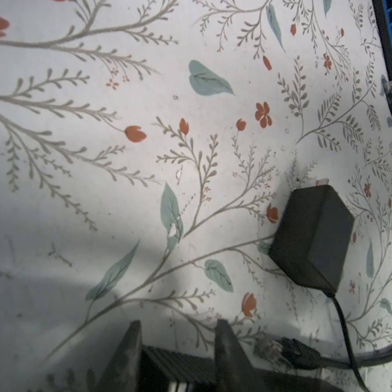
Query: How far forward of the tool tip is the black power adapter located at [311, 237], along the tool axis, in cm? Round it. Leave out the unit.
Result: 5
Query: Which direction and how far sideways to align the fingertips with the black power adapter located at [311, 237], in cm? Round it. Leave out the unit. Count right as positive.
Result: 7
